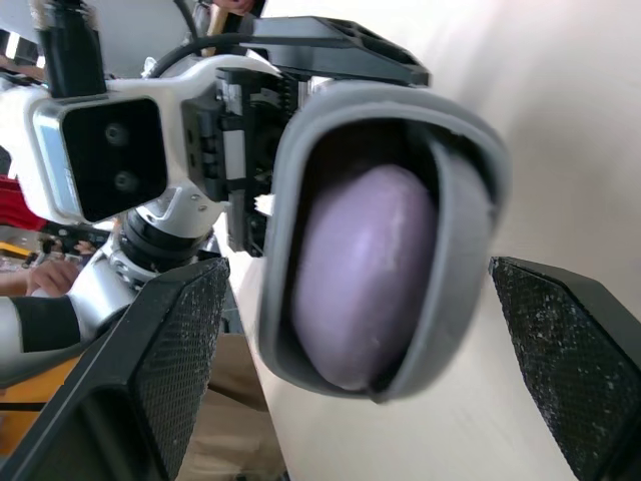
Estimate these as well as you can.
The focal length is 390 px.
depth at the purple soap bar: 62 millimetres
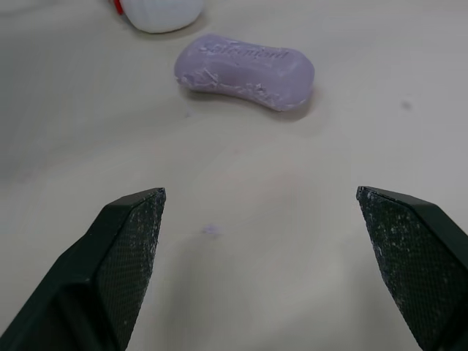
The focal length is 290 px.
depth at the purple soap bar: 155 millimetres
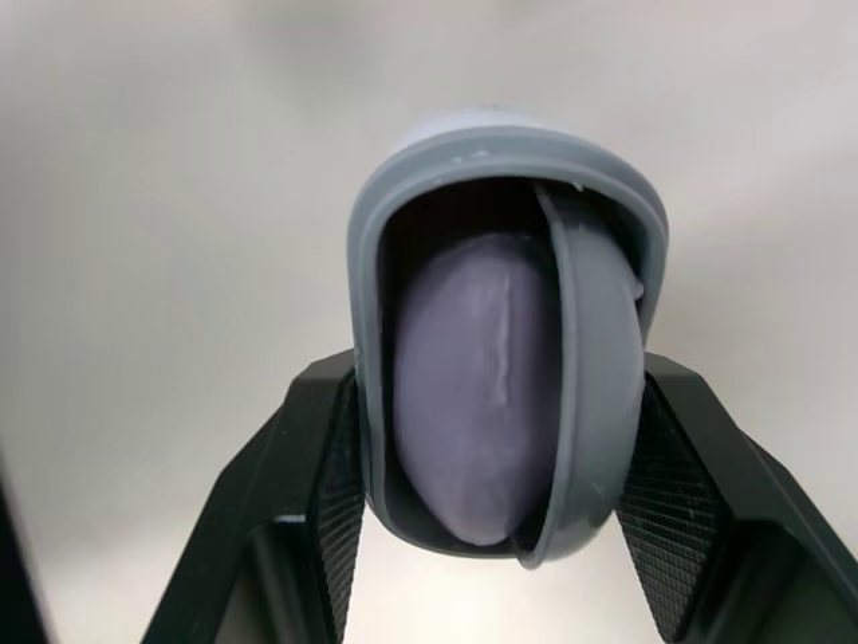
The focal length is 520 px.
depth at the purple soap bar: 60 millimetres
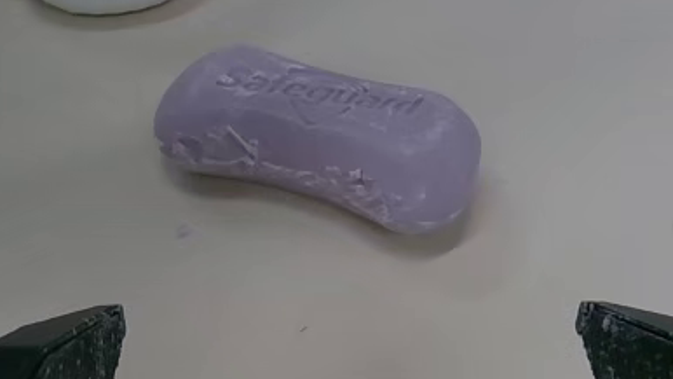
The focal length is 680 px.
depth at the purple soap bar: 160 millimetres
